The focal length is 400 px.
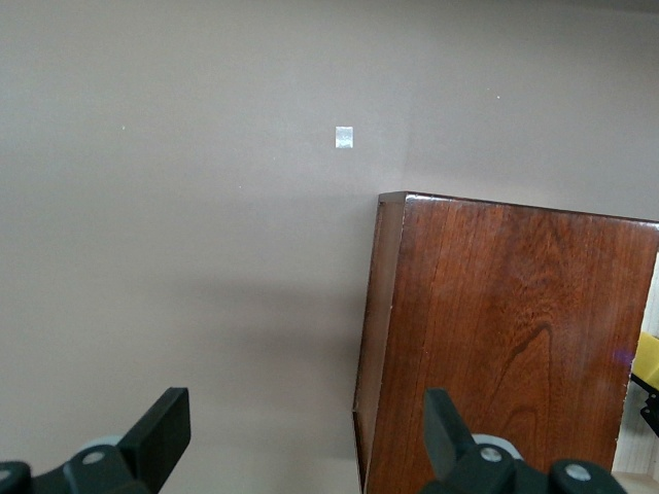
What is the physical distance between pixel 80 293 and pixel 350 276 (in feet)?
1.331

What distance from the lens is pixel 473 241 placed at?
0.383 metres

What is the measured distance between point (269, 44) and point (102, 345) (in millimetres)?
509

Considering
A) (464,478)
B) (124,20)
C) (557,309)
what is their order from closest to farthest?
(464,478), (557,309), (124,20)

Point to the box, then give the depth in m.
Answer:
(515,340), 0.396 m

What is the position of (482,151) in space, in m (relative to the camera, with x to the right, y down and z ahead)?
(0.219, -0.146, 0.581)

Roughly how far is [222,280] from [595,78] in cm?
61.8

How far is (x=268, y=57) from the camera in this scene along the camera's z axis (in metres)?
0.557

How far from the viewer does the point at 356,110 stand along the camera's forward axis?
0.569 m

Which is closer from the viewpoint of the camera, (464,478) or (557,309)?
(464,478)

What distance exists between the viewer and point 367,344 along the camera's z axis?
53.9 centimetres

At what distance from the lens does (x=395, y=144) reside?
22.69 inches

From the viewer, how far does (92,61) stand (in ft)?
1.813

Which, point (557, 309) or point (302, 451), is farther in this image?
point (302, 451)

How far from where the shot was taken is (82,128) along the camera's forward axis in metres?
0.564

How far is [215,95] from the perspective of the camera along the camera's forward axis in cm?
56.2

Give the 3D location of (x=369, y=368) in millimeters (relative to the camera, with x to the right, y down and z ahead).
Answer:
(45, 145, 491)

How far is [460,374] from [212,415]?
410 millimetres
